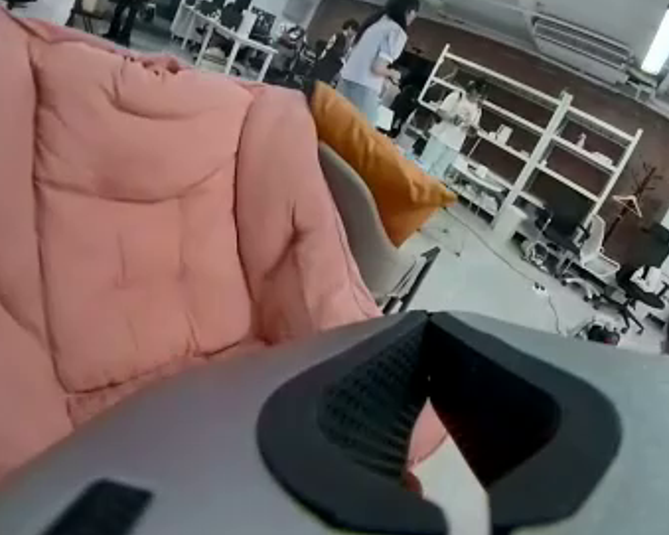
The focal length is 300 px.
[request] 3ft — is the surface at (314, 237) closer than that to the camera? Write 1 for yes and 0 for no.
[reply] 1
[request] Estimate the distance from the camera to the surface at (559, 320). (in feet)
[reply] 7.1
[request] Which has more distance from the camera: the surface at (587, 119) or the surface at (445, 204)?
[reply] surface at (587, 119)
